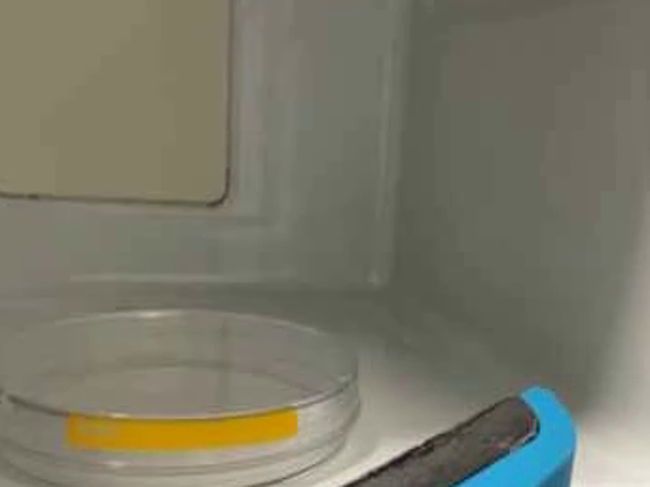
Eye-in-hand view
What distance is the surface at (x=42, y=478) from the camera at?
18.4 centimetres
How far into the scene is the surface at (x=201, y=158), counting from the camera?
37.7 centimetres
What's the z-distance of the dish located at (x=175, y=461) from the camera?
17.5 centimetres
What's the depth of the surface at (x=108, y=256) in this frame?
37.3 centimetres
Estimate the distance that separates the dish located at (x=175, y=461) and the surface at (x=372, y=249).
22.9 centimetres
